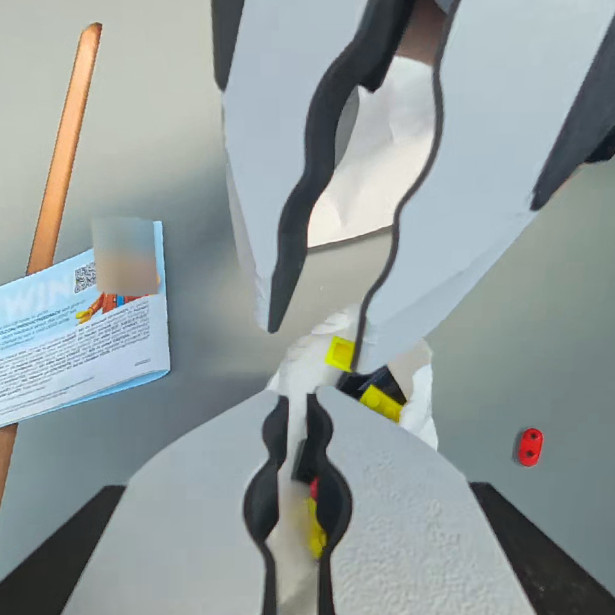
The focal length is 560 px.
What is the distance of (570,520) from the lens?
20.5 centimetres

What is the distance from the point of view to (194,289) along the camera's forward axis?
1.069 ft

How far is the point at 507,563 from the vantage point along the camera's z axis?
7.4cm

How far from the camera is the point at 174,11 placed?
1.562 ft

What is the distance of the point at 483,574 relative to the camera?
0.072 metres

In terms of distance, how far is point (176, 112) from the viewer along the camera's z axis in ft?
1.356

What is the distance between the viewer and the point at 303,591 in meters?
0.136

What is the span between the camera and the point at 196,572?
2.84 inches

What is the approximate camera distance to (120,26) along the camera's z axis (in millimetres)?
490
